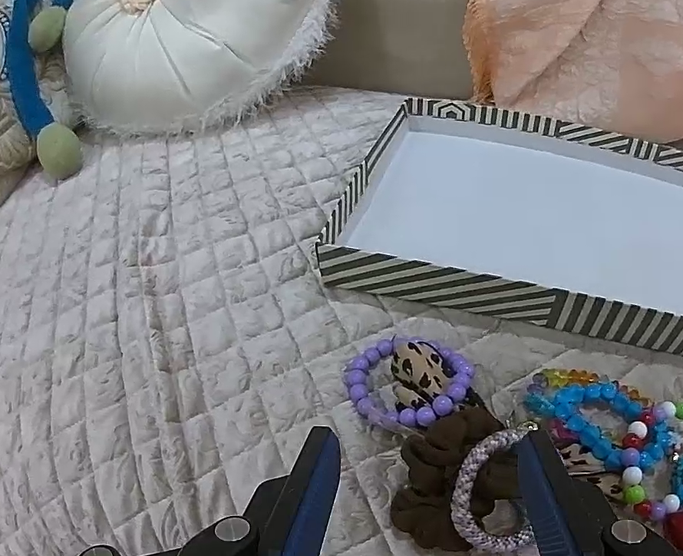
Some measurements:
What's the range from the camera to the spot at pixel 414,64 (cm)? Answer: The spot at pixel 414,64 sits about 55.6 centimeters away.
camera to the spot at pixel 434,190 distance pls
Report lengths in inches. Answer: It's 14.8 inches away.
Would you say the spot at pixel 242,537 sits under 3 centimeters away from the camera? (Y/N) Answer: N
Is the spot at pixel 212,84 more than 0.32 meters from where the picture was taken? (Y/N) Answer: Y
